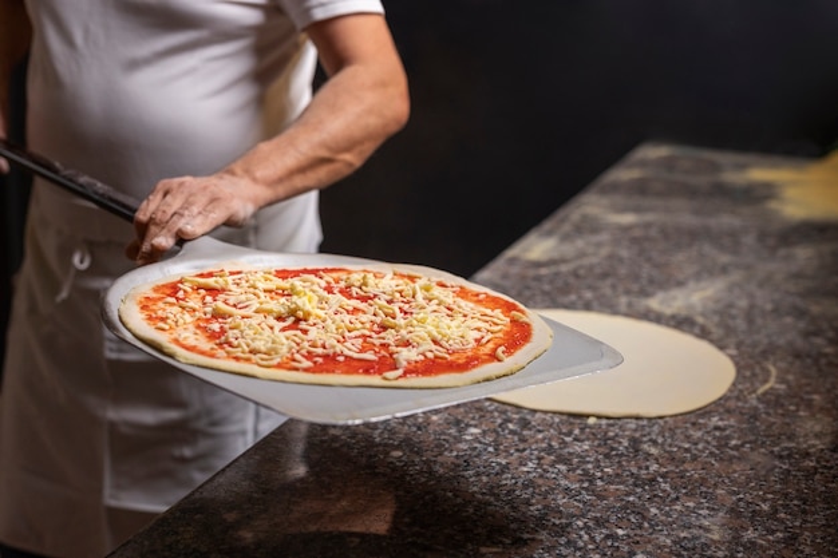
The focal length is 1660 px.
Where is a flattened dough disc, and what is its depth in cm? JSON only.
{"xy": [640, 376], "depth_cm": 150.0}
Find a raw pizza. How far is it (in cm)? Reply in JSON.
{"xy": [336, 324], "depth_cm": 128.0}
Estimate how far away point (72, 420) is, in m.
1.71
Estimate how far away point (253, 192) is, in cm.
143.3
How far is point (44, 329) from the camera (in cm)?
172.7
